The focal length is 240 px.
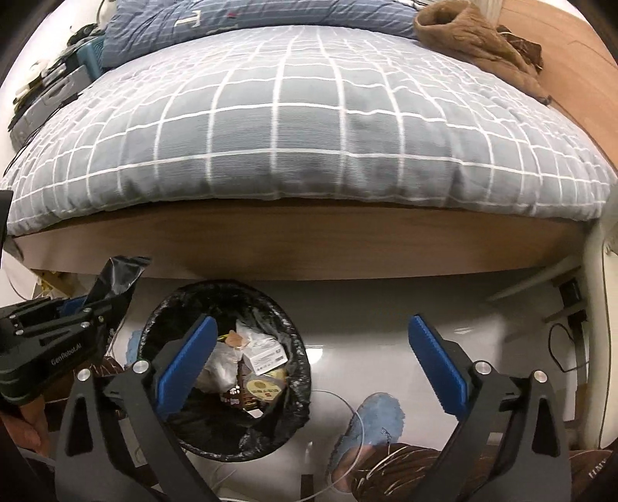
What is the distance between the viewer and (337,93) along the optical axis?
153 millimetres

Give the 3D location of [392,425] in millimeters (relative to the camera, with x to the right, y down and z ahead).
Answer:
(170, 382, 398)

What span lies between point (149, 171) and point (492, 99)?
0.416m

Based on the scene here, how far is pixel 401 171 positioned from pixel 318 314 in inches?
18.69

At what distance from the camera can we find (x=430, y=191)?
174mm

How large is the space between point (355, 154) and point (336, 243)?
126mm

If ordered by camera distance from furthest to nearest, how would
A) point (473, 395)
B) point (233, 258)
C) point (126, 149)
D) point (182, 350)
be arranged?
1. point (233, 258)
2. point (126, 149)
3. point (182, 350)
4. point (473, 395)

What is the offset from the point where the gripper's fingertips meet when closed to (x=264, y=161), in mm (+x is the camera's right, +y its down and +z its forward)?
(-36, -99, 25)

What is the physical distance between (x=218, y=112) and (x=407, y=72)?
21.4 cm

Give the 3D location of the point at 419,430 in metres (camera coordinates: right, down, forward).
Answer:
(0.265, 0.454, 0.432)

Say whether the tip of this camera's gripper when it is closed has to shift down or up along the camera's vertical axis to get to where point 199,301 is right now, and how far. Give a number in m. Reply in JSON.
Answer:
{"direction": "down", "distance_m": 0.045}

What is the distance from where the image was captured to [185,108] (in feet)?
0.479

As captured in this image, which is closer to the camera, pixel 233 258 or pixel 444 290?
pixel 233 258

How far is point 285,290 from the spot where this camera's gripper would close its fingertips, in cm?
49.2

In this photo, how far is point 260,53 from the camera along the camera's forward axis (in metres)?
0.244

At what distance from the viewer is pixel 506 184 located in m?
0.163

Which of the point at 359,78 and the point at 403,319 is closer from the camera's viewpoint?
the point at 359,78

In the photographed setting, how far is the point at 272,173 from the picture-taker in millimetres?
160

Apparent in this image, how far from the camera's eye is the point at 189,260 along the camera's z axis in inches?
11.67

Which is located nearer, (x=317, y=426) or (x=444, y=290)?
(x=317, y=426)

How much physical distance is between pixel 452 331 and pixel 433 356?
0.607 meters

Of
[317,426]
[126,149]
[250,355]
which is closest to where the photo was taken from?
[126,149]

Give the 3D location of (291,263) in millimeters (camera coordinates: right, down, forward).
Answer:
(-31, 15, 307)

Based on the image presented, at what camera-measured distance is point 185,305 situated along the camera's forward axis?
0.336m

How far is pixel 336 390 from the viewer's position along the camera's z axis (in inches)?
19.21

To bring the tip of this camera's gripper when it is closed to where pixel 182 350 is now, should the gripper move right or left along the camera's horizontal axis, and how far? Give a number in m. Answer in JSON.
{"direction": "left", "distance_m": 0.053}

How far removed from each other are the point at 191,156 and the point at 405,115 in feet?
0.545
